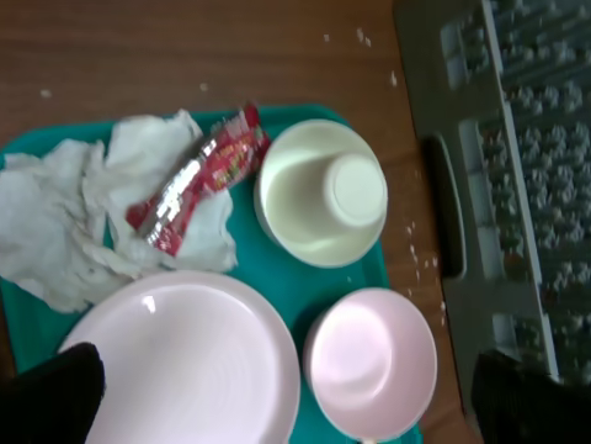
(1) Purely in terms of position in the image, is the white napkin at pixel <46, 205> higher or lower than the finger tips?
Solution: Higher.
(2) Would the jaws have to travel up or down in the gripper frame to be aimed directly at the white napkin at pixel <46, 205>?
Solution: Down.
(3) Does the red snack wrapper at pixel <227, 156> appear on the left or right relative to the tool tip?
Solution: Left.
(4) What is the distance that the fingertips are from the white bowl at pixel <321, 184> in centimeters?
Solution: ~20.3cm.
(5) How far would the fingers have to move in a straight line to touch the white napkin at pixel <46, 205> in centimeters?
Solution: ~23.6cm.
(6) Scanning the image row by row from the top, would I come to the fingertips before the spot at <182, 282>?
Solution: No.
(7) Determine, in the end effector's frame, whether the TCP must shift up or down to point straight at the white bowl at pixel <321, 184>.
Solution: Down.
